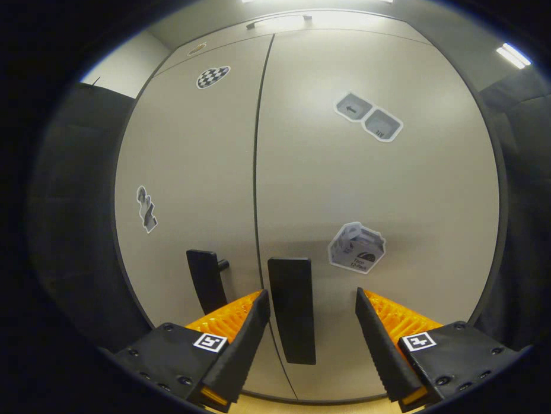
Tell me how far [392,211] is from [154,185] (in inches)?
10.50

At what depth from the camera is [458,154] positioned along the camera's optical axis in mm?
112

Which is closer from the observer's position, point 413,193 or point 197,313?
point 413,193

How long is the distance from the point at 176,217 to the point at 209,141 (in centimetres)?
9.9

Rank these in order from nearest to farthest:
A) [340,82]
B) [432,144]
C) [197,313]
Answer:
1. [432,144]
2. [340,82]
3. [197,313]

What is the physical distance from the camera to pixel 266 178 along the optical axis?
165 millimetres

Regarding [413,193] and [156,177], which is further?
[156,177]

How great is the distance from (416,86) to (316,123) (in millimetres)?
126

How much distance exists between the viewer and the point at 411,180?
130 millimetres

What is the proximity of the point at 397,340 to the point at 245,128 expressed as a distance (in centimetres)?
21.5

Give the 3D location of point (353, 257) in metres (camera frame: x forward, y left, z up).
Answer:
(0.146, -0.064, -0.049)

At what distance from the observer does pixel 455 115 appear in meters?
0.108

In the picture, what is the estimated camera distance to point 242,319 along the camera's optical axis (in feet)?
0.325

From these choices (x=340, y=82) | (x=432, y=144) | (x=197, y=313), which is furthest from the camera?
(x=197, y=313)

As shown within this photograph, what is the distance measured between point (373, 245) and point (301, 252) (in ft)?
0.204

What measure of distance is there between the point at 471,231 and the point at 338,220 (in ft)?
0.465

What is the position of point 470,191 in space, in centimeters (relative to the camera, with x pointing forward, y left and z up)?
(11.0, -18.3, 2.0)

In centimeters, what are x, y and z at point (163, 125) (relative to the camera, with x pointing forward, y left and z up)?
(20.7, 16.1, 12.4)

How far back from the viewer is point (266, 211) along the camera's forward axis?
0.166 metres

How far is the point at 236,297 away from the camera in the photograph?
177 millimetres

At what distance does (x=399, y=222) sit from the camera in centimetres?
13.4

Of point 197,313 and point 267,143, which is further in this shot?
point 197,313

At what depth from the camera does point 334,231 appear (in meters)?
0.150
